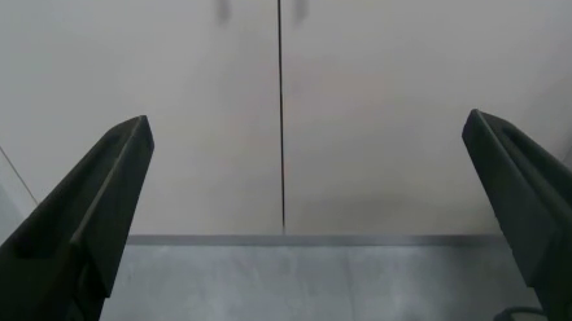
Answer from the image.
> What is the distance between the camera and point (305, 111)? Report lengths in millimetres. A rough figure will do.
505 mm
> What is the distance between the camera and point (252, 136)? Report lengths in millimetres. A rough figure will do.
533 mm
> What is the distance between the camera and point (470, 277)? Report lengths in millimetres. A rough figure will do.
763 mm
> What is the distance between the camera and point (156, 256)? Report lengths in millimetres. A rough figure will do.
779 mm
